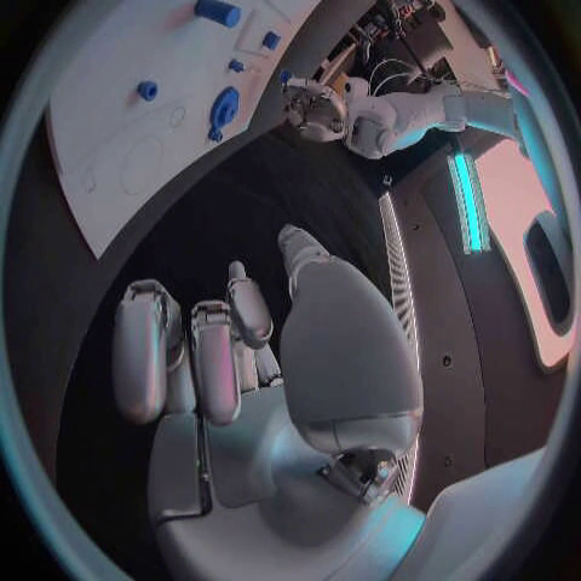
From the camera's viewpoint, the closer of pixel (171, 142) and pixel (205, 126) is pixel (171, 142).
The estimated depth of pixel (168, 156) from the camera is 16 centimeters.
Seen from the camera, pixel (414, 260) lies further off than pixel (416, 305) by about 21 centimeters.
